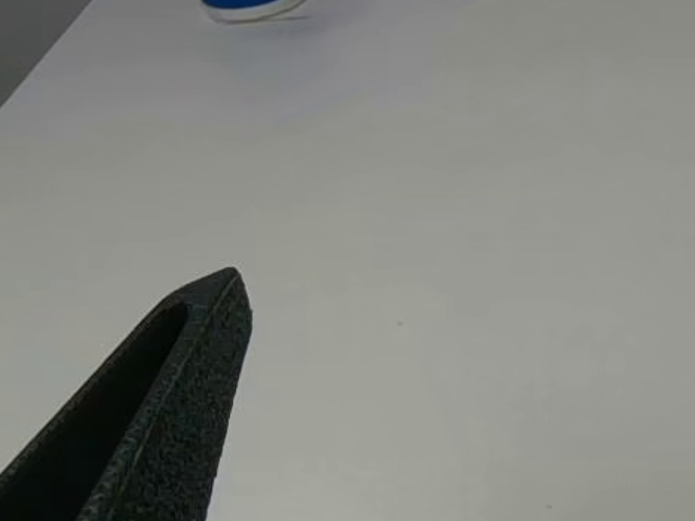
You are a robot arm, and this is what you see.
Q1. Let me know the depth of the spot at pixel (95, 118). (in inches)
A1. 19.5 inches

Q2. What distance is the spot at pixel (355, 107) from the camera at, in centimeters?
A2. 45.1 centimeters

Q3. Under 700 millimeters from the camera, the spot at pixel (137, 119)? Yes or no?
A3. yes

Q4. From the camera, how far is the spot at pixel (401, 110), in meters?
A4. 0.439 meters

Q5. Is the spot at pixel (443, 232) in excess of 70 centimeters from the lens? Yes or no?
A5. no

